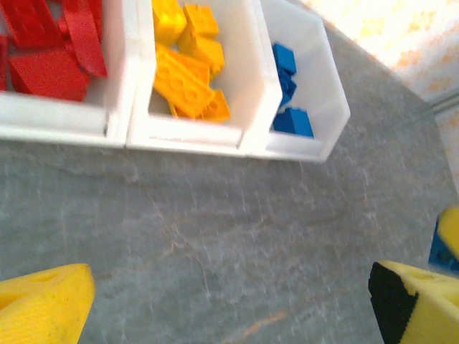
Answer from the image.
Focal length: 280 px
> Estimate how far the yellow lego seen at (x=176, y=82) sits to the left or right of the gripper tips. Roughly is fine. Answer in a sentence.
The side-to-side move that centers the gripper on the yellow lego seen at (x=176, y=82) is 49 millimetres to the left.
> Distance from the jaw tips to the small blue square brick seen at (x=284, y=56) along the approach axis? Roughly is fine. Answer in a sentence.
The axial distance from the jaws to the small blue square brick seen at (x=284, y=56) is 327 millimetres.
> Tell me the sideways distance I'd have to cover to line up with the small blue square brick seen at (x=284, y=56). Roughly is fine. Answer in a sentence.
With respect to the gripper tips, the lateral displacement of the small blue square brick seen at (x=284, y=56) is 70 millimetres to the right.
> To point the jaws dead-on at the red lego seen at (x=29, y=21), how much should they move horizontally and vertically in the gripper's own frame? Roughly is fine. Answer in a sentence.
The planar move that aligns the end effector with the red lego seen at (x=29, y=21) is 153 millimetres to the left and 83 millimetres up.
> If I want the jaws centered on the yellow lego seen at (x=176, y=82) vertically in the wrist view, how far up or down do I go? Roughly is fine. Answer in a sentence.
To bring the jaws onto the yellow lego seen at (x=176, y=82) vertically in the wrist view, the gripper should travel 34 millimetres up.
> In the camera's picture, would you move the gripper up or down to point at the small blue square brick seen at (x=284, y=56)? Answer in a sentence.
To be aimed dead at the small blue square brick seen at (x=284, y=56), I should move in my camera view up.
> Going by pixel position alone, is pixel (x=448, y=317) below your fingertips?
Yes.
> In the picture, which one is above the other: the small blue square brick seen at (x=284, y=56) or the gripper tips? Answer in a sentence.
In the picture, the small blue square brick seen at (x=284, y=56) is above the gripper tips.
